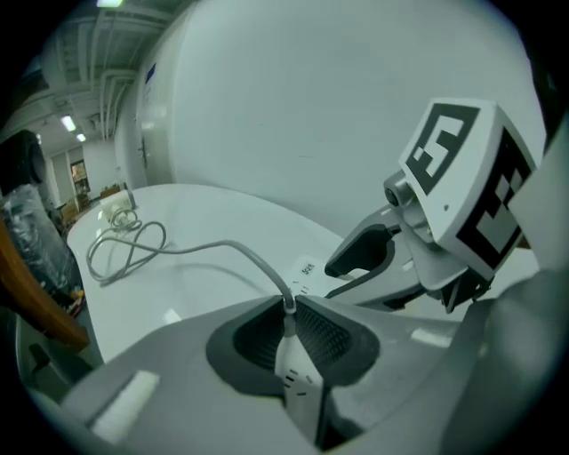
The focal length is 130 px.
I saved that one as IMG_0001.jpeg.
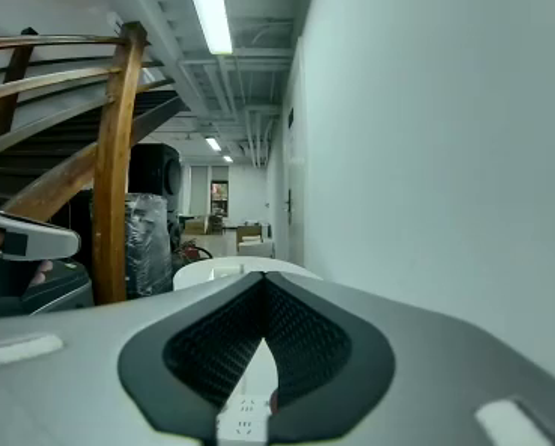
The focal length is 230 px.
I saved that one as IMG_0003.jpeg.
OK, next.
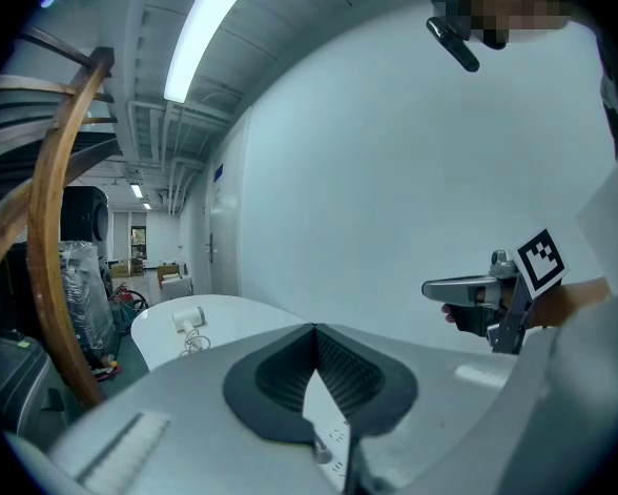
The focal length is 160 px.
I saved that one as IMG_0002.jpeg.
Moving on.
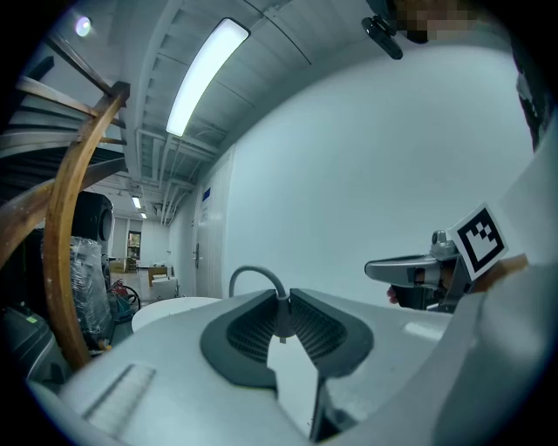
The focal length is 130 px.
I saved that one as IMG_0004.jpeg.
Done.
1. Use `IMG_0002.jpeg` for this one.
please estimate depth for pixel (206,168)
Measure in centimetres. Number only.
183.7
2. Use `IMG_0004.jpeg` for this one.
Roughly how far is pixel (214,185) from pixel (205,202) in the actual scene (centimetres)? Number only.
28.7
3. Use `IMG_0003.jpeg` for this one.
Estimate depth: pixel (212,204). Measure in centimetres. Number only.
413.9
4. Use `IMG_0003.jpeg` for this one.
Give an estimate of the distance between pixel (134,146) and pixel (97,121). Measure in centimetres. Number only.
79.0
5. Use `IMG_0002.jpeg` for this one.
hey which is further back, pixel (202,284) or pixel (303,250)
pixel (202,284)
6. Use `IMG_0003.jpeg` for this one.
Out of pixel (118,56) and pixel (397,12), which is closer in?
pixel (397,12)
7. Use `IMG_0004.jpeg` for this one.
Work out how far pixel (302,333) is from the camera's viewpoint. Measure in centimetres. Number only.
8.0
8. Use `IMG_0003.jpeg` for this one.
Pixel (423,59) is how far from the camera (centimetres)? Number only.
28.3
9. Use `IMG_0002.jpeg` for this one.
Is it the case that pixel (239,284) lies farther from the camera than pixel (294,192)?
Yes.
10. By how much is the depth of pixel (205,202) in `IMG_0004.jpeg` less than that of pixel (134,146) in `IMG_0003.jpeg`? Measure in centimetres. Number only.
82.7
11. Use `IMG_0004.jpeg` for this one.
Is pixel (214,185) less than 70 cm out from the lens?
No.
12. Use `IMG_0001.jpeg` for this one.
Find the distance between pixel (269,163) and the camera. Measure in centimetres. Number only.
40.9
